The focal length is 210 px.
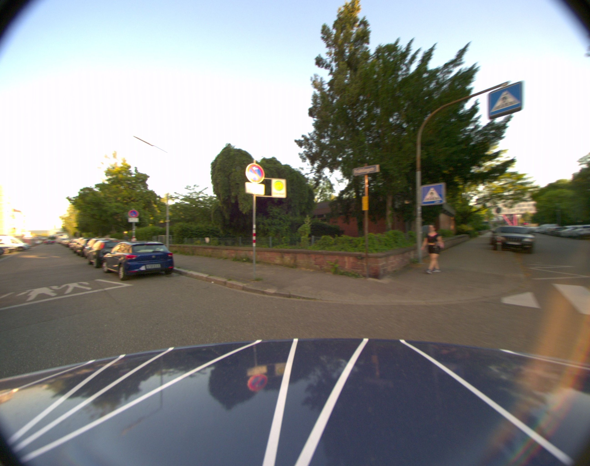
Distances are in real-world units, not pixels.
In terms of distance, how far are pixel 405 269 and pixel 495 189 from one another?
30606mm

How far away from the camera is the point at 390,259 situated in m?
6.55

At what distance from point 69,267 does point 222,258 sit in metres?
9.29

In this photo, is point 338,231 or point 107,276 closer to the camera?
point 107,276

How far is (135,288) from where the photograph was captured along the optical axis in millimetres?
7032

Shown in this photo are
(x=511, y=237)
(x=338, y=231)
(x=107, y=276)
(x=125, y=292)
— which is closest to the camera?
(x=125, y=292)

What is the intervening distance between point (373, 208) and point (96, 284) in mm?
16546

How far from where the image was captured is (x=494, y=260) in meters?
10.1

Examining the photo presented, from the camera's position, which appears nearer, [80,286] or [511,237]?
[80,286]

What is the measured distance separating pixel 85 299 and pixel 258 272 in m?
5.07

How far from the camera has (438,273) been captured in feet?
23.7

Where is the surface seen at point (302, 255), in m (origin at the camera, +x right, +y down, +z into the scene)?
(0.23, 0.77, 7.88)

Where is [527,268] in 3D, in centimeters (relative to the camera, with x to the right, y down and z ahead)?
(984, 141, 882)

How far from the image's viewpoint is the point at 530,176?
2724cm

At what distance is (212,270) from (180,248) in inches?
326

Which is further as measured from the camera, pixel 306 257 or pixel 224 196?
pixel 224 196

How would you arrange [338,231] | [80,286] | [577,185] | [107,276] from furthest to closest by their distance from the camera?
[577,185], [338,231], [107,276], [80,286]

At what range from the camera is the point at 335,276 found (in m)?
7.03

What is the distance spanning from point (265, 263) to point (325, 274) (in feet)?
10.5

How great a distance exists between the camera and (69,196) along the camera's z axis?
30.3m

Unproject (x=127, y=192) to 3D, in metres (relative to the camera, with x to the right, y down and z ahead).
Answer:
(-26.08, -6.66, 32.06)

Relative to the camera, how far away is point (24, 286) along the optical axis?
7751mm

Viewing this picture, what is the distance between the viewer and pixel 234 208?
11111 millimetres
